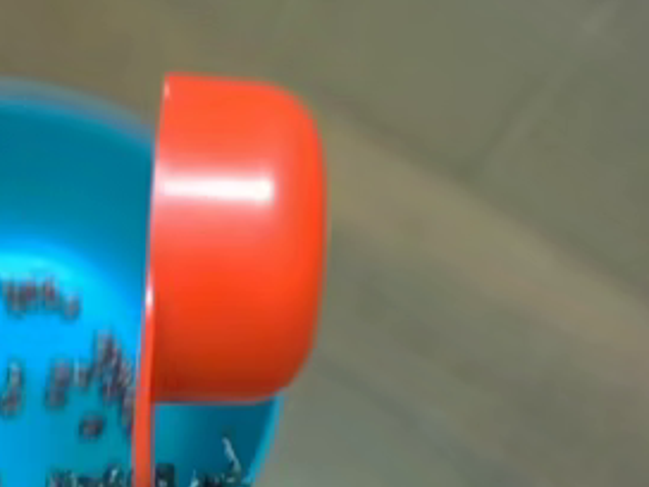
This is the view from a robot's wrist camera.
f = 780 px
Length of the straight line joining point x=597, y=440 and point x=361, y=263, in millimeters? approx 131 millimeters
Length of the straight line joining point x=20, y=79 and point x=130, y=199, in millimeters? approx 177 millimeters
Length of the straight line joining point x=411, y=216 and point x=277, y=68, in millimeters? approx 122 millimeters
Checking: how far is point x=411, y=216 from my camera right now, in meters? The depth is 0.428 meters.
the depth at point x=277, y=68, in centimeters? Maybe 46.7 centimeters.
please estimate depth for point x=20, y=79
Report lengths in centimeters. 39.1 centimeters or so.
